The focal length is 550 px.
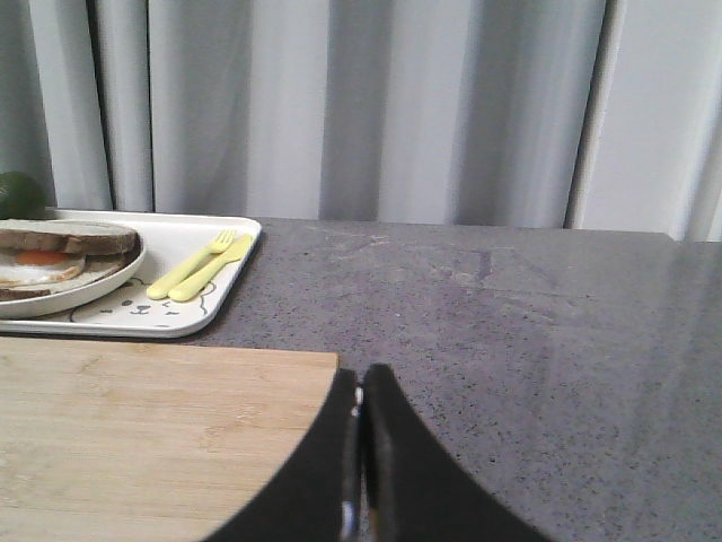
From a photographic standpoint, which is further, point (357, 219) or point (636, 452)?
point (357, 219)

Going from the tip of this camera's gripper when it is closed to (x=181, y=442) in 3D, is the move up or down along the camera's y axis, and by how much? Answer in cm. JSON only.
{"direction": "down", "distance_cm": 7.5}

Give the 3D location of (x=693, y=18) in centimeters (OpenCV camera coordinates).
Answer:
(37.2, -26.5, 62.0)

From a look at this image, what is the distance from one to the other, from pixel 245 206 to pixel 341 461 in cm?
74.2

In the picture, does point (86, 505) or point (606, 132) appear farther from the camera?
point (606, 132)

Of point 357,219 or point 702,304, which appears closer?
point 702,304

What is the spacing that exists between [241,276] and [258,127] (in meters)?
0.264

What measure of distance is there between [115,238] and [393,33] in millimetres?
402

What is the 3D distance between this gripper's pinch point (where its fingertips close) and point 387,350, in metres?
0.339

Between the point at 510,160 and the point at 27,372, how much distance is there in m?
0.587

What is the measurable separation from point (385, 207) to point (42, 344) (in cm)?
46.1

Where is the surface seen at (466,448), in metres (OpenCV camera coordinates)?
(0.069, 0.120, 0.351)

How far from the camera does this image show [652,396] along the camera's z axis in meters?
0.407

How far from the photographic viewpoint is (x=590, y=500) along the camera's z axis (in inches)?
12.48

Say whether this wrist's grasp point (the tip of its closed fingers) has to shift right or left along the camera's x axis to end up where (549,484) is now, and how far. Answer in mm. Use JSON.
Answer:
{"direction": "right", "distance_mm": 109}

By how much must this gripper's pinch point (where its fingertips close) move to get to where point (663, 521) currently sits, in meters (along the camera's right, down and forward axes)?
(0.164, 0.111, 0.189)

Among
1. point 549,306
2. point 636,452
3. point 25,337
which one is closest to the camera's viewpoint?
point 636,452

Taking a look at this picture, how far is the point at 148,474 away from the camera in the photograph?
0.302m

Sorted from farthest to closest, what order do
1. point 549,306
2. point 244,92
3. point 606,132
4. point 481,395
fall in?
point 244,92, point 606,132, point 549,306, point 481,395

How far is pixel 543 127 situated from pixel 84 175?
58.9 centimetres

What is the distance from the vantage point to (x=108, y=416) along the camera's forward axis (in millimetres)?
345

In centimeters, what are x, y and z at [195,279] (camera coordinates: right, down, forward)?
(-15.6, 2.1, 53.8)

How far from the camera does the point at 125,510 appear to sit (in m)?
0.280

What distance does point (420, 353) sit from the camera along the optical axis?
0.448m

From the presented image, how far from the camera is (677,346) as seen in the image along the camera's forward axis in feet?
1.550

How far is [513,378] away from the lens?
16.58 inches

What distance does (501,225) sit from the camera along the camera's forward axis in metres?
0.758
